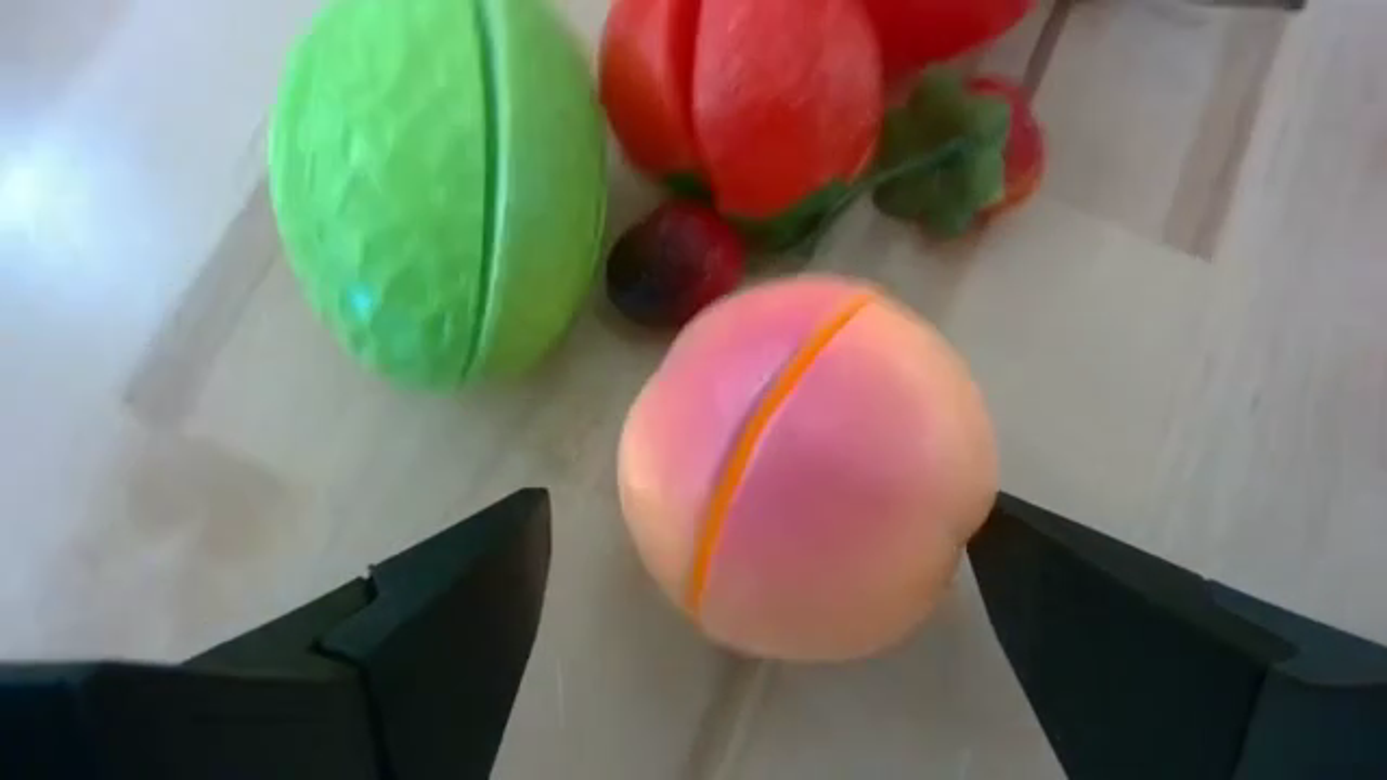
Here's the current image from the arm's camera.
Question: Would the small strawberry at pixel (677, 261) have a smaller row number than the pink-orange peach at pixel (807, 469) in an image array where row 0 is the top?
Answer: Yes.

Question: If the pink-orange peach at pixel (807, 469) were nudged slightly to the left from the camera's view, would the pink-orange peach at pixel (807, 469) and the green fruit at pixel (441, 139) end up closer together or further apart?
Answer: Closer together.

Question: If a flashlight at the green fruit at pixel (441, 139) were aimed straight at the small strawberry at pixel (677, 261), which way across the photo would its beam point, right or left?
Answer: Right.

